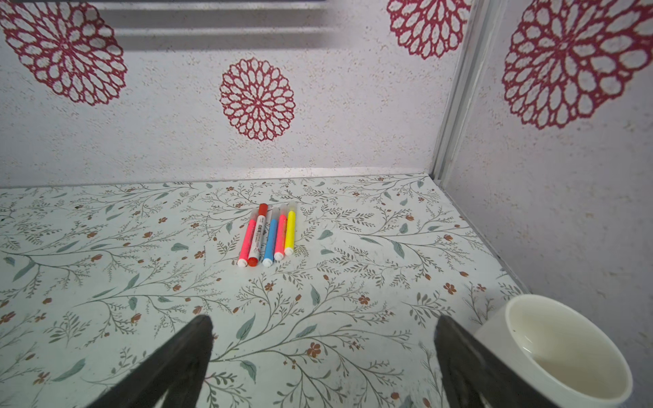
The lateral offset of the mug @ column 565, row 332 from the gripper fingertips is 23 centimetres to the right.
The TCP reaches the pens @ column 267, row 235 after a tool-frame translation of 10 centimetres to the left, 16 centimetres down and 29 centimetres forward.
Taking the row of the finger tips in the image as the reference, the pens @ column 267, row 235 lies above it.
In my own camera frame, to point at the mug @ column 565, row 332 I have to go down.
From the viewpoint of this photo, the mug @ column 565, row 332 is 21 centimetres away.
